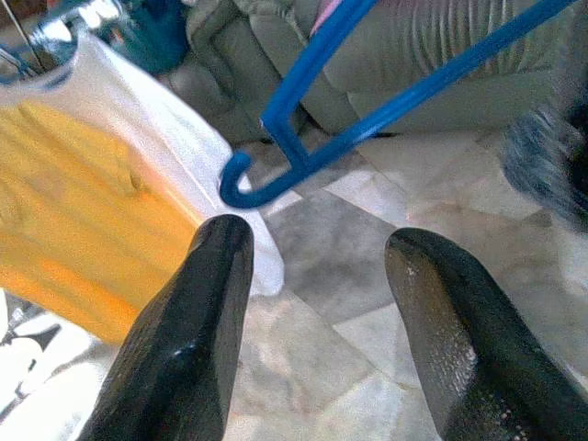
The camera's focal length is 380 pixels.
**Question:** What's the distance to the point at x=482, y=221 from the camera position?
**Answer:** 34.7 inches.

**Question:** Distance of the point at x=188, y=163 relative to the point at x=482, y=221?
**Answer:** 26.7 inches.

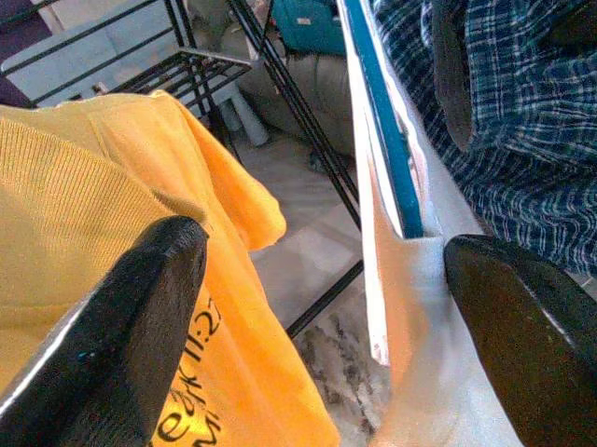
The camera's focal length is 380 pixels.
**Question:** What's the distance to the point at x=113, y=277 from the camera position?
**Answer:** 2.7 inches.

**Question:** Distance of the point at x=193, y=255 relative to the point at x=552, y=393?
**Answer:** 3.0 inches.

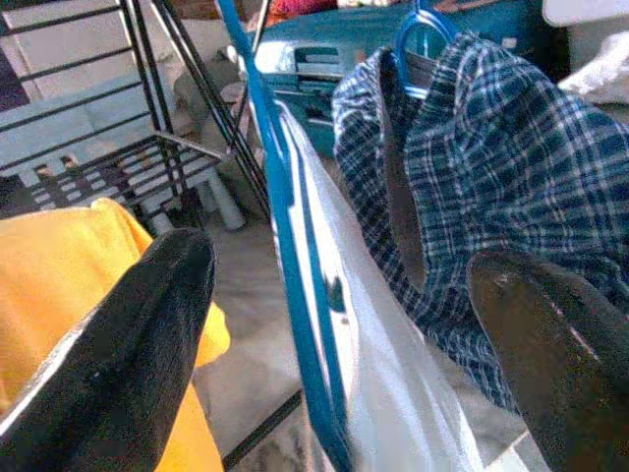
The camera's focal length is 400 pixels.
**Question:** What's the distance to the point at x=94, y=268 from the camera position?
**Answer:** 11.3 inches.

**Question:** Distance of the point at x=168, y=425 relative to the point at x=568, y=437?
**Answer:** 2.9 inches.

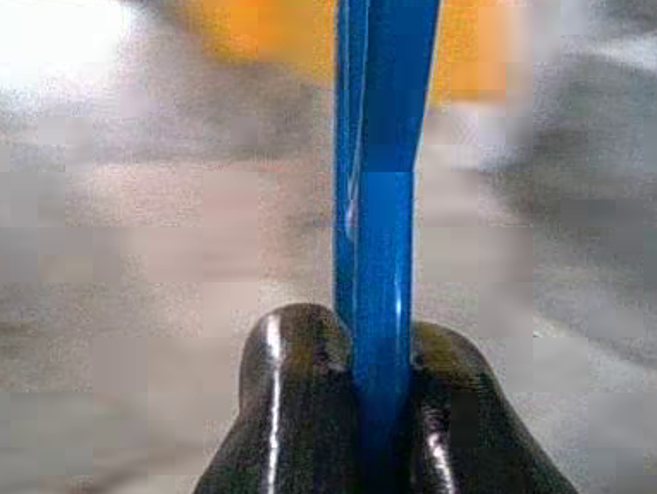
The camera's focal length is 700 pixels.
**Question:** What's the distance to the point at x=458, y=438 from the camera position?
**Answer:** 2.5 inches.

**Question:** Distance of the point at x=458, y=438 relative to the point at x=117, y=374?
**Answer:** 33.2 inches.

